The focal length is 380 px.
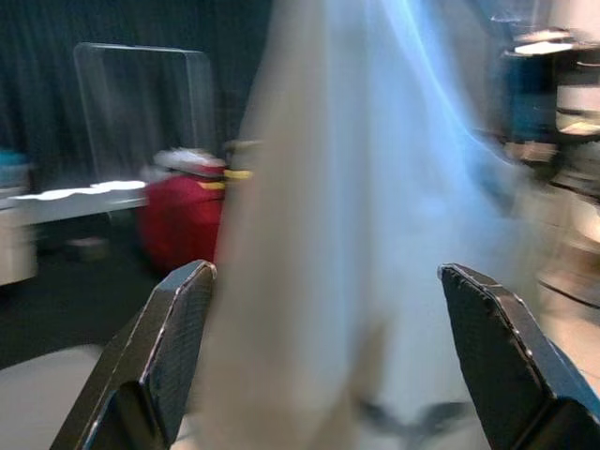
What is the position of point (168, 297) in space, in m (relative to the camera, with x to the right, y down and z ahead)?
(-0.029, 0.016, 0.083)

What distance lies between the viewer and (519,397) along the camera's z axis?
7.1cm

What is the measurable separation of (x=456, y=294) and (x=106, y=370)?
0.08 metres

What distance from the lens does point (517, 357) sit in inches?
2.84

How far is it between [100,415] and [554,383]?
0.08 m

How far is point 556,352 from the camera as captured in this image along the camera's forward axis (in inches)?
2.79

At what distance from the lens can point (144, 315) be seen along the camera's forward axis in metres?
0.08

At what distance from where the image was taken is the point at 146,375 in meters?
0.07

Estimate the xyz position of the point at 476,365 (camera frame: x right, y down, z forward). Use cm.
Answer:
(4.0, 3.3, 8.7)

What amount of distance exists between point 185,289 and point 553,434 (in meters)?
0.08

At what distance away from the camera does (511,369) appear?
7.3 cm

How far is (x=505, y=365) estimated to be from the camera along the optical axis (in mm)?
75

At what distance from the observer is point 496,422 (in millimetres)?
78

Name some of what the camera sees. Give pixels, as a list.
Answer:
- shirt cloth [328, 187]
